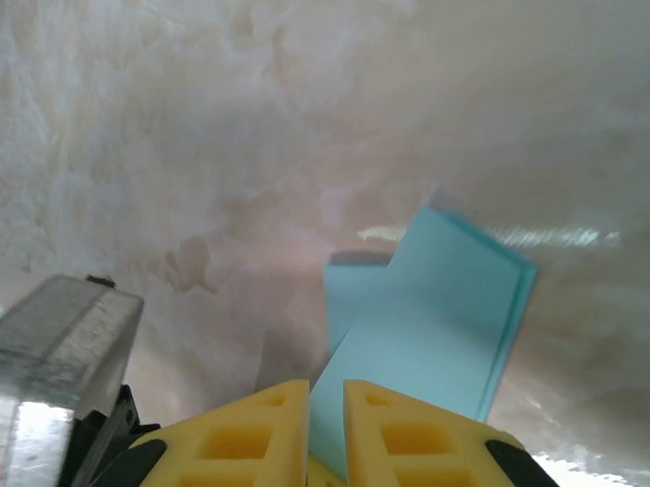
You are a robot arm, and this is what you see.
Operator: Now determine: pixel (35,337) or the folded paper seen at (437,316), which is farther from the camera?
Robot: the folded paper seen at (437,316)
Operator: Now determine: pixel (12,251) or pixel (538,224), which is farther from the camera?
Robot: pixel (12,251)
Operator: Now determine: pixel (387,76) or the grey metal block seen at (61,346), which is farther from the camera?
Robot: pixel (387,76)
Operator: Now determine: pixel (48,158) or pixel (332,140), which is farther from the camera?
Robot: pixel (48,158)
